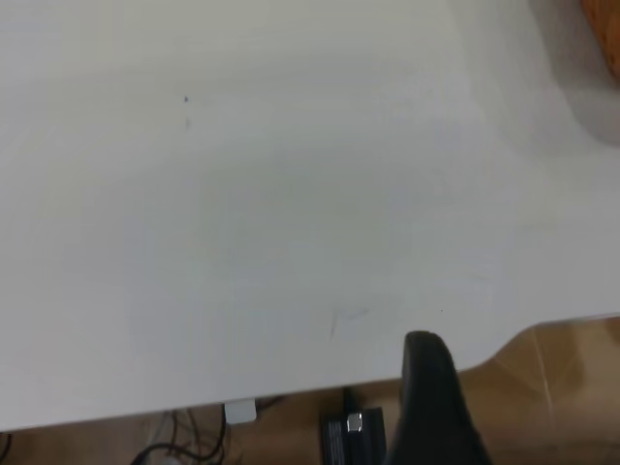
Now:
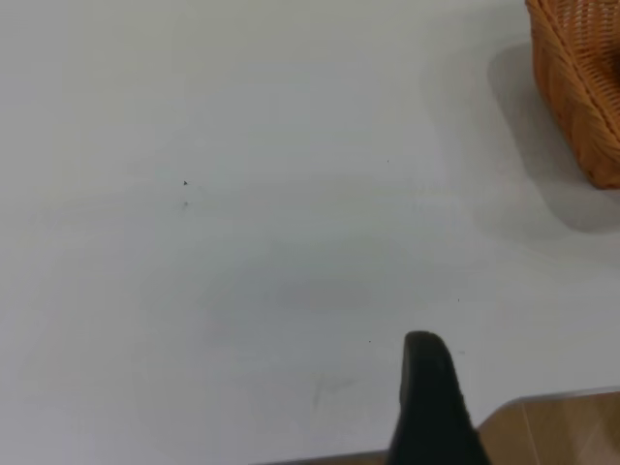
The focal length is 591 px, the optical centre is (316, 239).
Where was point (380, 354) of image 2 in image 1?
[393, 281]
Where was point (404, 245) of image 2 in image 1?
[419, 164]
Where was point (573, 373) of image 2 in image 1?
[591, 297]
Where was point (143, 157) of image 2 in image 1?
[134, 68]
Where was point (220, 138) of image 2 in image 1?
[216, 43]
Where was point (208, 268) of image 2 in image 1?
[212, 193]
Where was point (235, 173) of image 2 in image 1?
[236, 85]
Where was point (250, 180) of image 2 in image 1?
[252, 93]
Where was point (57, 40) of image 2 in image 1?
out of view
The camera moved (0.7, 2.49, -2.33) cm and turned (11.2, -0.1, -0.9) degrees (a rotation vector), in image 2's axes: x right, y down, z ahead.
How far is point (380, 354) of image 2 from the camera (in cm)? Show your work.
In image 1: (393, 281)
Lens distortion: small
Corrected for the turn = (393, 281) rotated by (-11.2, 0.1, 0.9) degrees = (395, 402)
Disparity in y = 402 - 354 = 48 px
Pixels from centre = 402 - 239 = 163 px
Depth = (focal length · move down - pixels from centre · move ahead) / disparity = (591 · 2.49 - 163 · (-2.33)) / 48 = (1471.59 - (-379.79)) / 48 = 1851.38 / 48 = 38.6 cm
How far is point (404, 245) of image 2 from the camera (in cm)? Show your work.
In image 1: (419, 164)
Lens distortion: small
Corrected for the turn = (419, 164) rotated by (-11.2, 0.1, 0.9) degrees = (420, 282)
Disparity in y = 282 - 245 = 37 px
Pixels from centre = 282 - 239 = 43 px
Depth = (focal length · move down - pixels from centre · move ahead) / disparity = (591 · 2.49 - 43 · (-2.33)) / 37 = (1471.59 - (-100.19)) / 37 = 1571.78 / 37 = 42.5 cm
